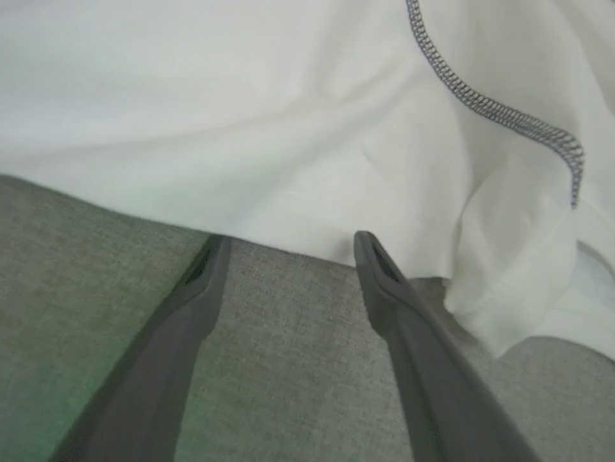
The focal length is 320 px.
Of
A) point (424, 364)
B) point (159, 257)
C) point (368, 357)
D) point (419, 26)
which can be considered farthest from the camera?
point (419, 26)

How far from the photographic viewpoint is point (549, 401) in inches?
5.55

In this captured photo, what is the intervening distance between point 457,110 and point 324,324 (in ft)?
0.364

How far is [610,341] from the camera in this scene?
0.520 feet

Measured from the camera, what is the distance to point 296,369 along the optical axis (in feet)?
0.334

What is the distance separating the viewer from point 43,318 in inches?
3.04

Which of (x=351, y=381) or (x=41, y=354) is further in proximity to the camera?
(x=351, y=381)

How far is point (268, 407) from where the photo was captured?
0.096 meters

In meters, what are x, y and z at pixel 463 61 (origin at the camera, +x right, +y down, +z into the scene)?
(0.072, -0.079, 0.146)

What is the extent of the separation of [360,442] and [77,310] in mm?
98

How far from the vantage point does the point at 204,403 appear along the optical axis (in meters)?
0.090

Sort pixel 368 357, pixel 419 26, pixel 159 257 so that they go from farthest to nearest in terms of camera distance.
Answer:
pixel 419 26 > pixel 368 357 > pixel 159 257

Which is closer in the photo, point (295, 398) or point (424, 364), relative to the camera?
point (424, 364)

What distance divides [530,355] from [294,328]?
0.356 feet

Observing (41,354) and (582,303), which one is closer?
(41,354)

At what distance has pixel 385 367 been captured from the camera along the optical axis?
114 mm

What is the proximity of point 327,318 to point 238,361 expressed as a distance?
0.107ft

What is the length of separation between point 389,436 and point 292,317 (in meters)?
0.053

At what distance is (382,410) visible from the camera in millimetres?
111

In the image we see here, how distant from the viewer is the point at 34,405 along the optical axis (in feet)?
0.242

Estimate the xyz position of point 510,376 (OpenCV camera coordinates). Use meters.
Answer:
(0.083, 0.060, 0.135)

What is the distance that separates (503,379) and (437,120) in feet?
0.361

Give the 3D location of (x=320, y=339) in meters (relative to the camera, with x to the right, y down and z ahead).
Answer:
(0.004, 0.036, 0.107)
